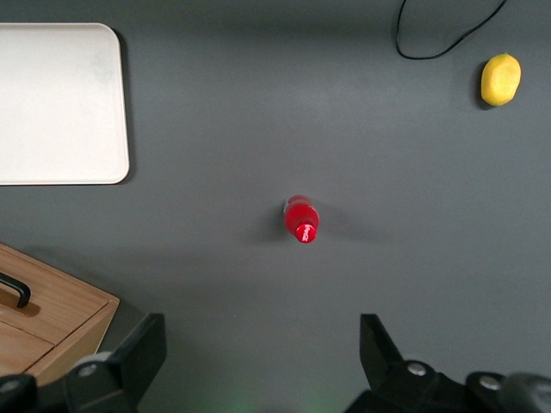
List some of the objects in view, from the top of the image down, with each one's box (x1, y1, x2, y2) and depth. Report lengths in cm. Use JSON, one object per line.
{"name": "white tray", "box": [0, 23, 129, 185], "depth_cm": 57.9}
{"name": "yellow lemon", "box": [481, 53, 521, 106], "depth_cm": 54.6}
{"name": "red bottle", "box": [283, 195, 319, 243], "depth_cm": 48.0}
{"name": "wooden drawer box", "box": [0, 244, 119, 385], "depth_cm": 53.2}

